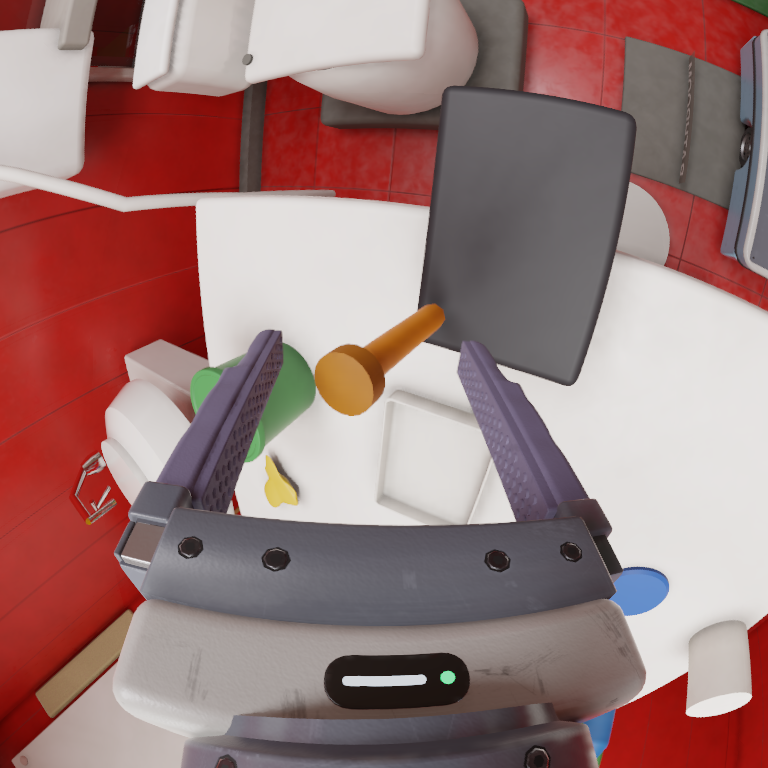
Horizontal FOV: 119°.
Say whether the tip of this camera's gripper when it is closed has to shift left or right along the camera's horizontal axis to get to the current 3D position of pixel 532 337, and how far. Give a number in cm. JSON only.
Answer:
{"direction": "right", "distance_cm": 9.9}

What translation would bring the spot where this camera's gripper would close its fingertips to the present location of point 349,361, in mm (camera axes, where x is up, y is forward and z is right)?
(-6, -28, -8)

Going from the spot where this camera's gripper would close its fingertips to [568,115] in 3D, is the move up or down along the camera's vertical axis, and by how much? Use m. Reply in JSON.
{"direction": "up", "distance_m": 0.134}

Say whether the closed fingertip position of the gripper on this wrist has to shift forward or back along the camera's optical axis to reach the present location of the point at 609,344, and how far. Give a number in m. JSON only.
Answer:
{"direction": "forward", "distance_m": 0.098}

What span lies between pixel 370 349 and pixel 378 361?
0.048 feet

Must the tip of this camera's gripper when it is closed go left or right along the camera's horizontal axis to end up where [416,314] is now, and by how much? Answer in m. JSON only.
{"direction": "right", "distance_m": 0.024}

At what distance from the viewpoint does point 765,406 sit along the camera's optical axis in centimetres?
20.4

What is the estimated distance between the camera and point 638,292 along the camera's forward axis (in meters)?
0.237

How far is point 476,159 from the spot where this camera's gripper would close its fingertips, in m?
0.134

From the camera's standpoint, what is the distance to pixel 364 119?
0.943m

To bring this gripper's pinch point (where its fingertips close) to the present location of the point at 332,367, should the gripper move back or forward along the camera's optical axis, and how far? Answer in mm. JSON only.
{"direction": "back", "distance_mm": 24}

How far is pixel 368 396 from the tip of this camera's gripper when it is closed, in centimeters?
3.2

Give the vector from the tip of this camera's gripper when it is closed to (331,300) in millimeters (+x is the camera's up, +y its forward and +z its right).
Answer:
(72, 210, -49)

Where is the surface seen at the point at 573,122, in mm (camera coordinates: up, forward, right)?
(145, 151, 105)

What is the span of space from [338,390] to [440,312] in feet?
0.334

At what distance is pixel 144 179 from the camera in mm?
929

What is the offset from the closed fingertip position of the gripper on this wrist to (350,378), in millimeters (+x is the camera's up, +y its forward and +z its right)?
(-13, -27, -7)

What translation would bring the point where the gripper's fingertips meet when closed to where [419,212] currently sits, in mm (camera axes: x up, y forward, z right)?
(134, 130, 36)

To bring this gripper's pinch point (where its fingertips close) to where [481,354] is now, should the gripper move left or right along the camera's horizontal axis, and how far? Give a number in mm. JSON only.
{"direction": "right", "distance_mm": 47}
